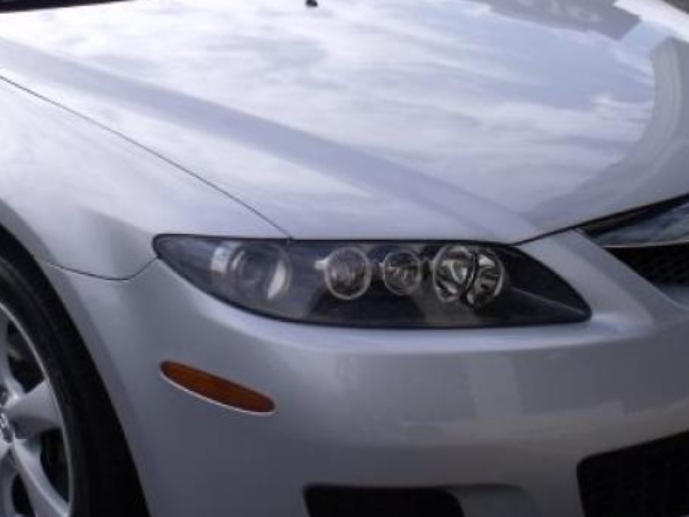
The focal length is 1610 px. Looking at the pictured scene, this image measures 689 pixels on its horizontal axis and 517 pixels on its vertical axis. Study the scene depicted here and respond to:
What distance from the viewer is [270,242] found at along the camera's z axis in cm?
262

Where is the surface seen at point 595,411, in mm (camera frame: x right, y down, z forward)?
(395, 241, 2599)

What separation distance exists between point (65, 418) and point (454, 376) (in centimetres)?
75

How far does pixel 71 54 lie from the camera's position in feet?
10.3

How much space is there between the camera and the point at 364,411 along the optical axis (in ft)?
8.28

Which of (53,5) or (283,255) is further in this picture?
(53,5)

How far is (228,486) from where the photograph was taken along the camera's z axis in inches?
104

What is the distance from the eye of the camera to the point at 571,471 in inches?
103

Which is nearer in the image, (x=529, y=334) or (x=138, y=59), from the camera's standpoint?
(x=529, y=334)

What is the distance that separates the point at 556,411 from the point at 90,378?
0.81 meters

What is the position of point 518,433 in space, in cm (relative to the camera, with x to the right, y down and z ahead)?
(27, 27, 256)

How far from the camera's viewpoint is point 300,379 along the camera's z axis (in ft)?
8.32

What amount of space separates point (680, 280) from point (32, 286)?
1.14 meters

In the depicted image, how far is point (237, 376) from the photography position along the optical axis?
2.57m

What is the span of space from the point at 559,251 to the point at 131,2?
1.23m

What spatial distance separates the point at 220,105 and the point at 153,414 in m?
0.60

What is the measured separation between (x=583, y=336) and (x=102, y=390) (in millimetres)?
834

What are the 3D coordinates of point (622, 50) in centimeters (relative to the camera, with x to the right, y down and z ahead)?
(58, -44, 343)

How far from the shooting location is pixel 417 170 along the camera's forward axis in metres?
2.73

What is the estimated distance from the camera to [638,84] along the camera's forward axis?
3.22 m

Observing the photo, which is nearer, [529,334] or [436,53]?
[529,334]
